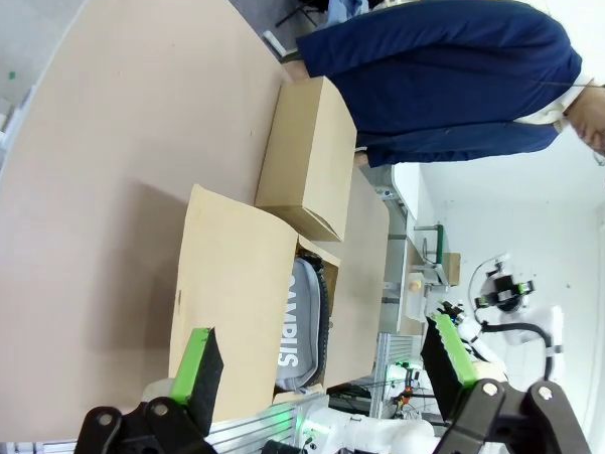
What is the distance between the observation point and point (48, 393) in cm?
25.9

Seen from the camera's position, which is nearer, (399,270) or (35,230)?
(35,230)

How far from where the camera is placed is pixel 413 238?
2.268 metres

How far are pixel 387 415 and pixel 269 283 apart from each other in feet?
6.406

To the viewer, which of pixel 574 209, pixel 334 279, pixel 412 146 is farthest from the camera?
pixel 574 209

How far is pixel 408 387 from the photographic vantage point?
6.234 ft

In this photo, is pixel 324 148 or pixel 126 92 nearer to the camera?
pixel 126 92

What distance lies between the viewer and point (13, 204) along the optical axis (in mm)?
243

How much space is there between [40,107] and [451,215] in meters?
3.827

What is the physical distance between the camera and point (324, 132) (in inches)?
23.01

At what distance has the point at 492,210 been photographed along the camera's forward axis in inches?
135.69

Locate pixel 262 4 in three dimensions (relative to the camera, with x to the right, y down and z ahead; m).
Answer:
(-0.235, -1.301, 1.855)

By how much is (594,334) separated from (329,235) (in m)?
3.514

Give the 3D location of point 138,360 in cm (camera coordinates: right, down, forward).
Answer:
(-18.5, 15.0, 36.4)

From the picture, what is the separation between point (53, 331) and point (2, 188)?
0.454ft

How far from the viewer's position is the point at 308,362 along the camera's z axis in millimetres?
532

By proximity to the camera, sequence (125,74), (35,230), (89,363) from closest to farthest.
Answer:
(35,230) < (89,363) < (125,74)

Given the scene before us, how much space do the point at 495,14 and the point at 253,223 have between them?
643 mm

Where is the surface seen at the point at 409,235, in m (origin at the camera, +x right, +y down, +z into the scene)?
(0.659, 0.048, 2.193)

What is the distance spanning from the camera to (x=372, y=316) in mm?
1148

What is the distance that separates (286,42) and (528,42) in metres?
1.769

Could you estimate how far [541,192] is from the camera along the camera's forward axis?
9.986ft

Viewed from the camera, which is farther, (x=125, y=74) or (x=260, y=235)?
(x=260, y=235)
